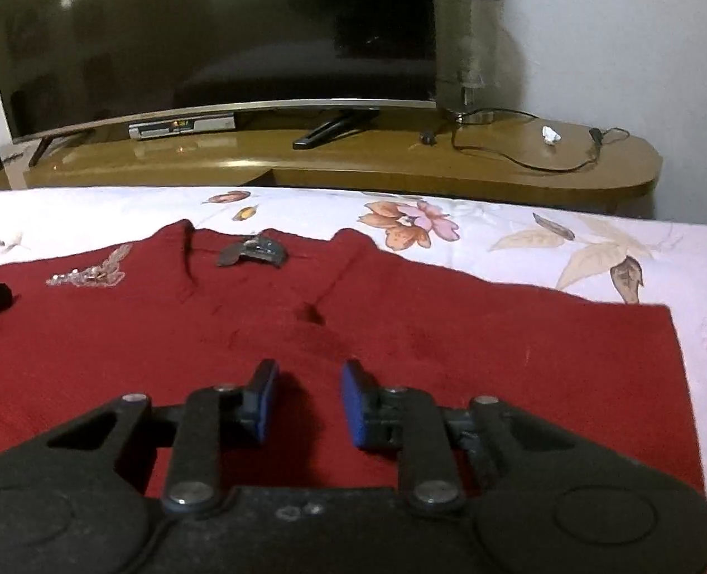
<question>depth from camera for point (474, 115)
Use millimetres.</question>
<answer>The range from the camera to point (474, 115) is 749 millimetres.</answer>
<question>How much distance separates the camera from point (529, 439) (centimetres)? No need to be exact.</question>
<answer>Point (529, 439) is at a depth of 8 centimetres.</answer>
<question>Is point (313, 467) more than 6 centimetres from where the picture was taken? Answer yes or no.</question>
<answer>Yes.</answer>
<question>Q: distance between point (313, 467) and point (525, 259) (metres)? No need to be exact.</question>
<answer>Point (525, 259) lies at a distance from point (313, 467) of about 0.18 metres.</answer>
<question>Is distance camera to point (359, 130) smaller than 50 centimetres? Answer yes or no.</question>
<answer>No.</answer>
